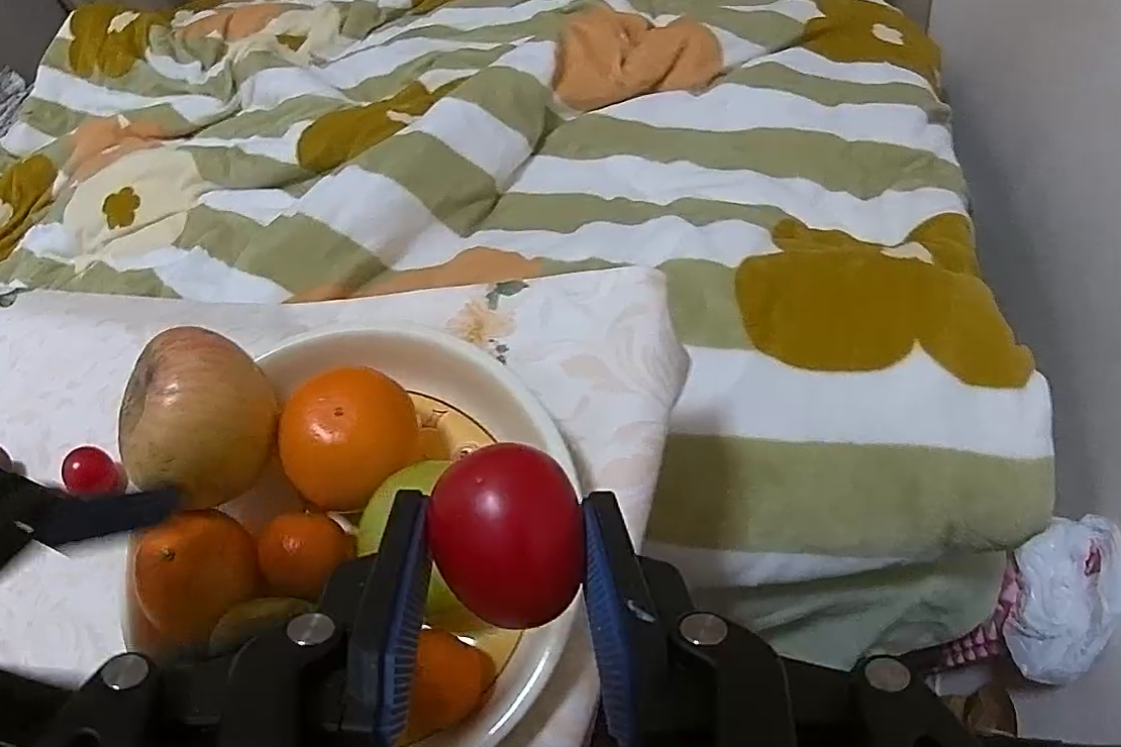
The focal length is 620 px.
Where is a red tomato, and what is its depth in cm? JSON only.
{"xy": [501, 516], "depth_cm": 10.5}
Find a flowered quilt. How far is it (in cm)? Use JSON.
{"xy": [423, 115], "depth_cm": 64.3}
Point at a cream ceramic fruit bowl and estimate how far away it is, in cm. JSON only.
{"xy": [428, 361], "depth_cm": 26.2}
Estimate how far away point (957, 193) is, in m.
0.48
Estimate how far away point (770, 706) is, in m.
0.06
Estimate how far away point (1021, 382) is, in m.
0.29
